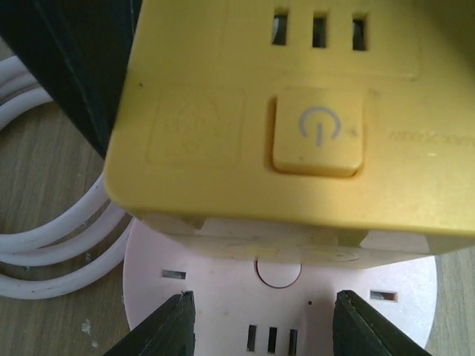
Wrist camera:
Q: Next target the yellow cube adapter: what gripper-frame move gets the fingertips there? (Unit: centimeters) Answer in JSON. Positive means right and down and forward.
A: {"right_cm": 1.0, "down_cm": -6.0, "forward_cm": -3.0}
